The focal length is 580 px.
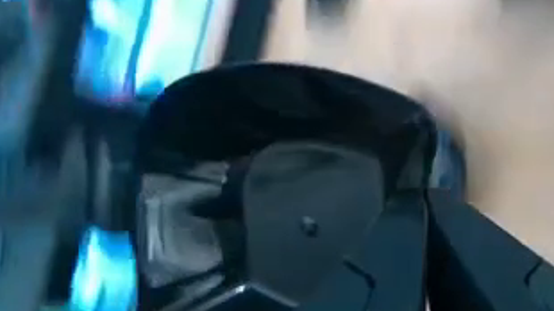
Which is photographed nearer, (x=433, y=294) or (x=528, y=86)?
(x=433, y=294)

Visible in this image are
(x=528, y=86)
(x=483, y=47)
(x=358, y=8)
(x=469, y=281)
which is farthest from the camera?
(x=358, y=8)

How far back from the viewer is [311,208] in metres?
0.134

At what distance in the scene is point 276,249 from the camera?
5.38 inches

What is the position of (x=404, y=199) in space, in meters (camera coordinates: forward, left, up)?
(0.098, -0.022, -0.007)

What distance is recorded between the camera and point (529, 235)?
0.353m

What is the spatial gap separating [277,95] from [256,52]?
0.576 meters

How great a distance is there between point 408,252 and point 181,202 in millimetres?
80

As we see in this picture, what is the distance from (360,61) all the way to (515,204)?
22.3 cm

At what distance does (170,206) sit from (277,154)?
0.030 m

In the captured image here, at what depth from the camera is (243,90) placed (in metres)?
0.138

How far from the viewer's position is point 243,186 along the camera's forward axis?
0.141m

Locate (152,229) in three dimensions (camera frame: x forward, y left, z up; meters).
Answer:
(0.148, 0.029, -0.018)

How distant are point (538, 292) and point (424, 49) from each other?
42.6 cm

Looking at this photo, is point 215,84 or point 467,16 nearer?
point 215,84

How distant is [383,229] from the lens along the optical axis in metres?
0.085

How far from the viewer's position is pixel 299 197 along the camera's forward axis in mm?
135

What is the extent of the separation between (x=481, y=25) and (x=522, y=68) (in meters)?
0.056

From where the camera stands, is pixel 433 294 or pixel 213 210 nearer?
pixel 433 294

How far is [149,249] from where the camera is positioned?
14.8 cm

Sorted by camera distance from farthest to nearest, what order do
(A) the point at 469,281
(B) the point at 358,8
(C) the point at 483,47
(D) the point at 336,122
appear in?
(B) the point at 358,8, (C) the point at 483,47, (D) the point at 336,122, (A) the point at 469,281

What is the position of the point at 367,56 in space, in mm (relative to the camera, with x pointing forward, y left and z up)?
(527, -84, 92)

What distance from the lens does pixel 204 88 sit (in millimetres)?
141
